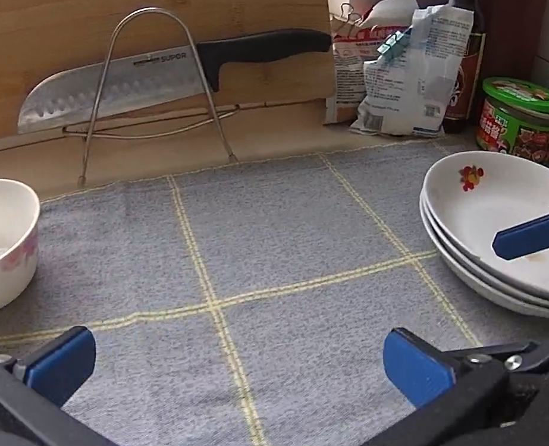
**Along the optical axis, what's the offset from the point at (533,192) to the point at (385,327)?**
-3.4 inches

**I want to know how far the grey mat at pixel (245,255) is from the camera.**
12.4 inches

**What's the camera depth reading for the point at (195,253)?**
12.4 inches

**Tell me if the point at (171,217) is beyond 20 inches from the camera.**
no

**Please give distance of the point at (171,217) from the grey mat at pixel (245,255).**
2.9 inches

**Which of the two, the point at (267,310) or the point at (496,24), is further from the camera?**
the point at (496,24)

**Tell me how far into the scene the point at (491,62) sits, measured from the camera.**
18.6 inches

